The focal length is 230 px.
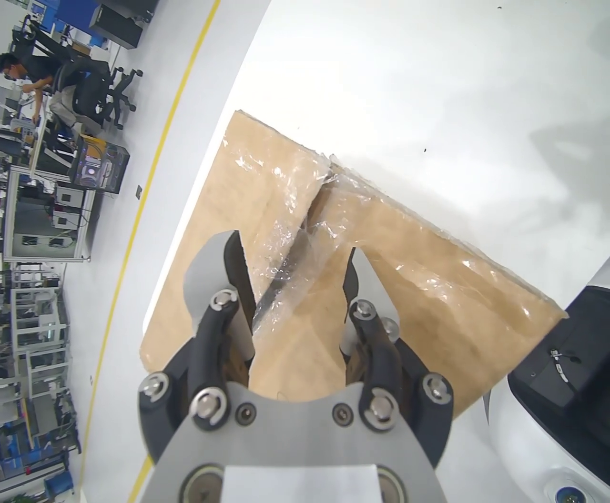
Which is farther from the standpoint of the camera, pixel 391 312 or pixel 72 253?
pixel 72 253

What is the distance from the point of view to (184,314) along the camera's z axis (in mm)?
228

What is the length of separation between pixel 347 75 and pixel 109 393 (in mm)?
3667

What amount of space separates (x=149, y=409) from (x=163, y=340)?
22.4cm

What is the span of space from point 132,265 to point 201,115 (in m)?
1.537

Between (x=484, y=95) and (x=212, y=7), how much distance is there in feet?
7.922

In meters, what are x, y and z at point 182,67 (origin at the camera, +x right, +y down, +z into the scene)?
(-0.960, -1.569, 1.810)

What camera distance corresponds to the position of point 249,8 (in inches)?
53.58

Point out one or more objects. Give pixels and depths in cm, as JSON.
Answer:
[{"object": "box", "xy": [224, 200], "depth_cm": 19.7}]

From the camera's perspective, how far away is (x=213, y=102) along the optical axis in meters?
1.527

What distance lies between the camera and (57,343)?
361.2 cm

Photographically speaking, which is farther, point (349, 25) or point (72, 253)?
point (72, 253)

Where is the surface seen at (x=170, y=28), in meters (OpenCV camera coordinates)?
(-1.229, -2.193, 2.026)

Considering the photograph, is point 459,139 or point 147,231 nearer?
point 459,139

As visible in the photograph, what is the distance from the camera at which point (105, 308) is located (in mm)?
2578

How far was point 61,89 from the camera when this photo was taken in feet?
6.697

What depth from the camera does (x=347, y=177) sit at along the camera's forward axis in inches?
5.24

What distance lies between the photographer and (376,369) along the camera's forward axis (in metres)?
0.069
